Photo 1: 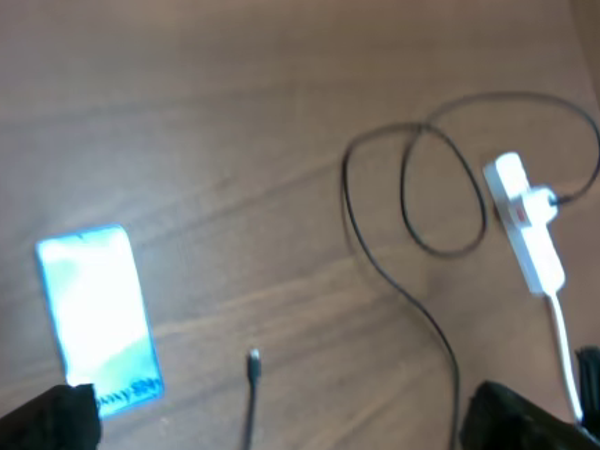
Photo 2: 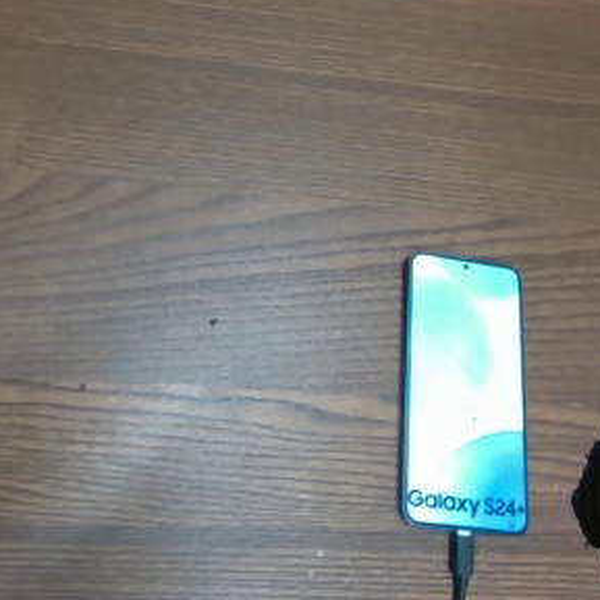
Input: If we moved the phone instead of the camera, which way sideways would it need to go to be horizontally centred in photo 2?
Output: left
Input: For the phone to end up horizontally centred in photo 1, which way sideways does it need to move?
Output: right
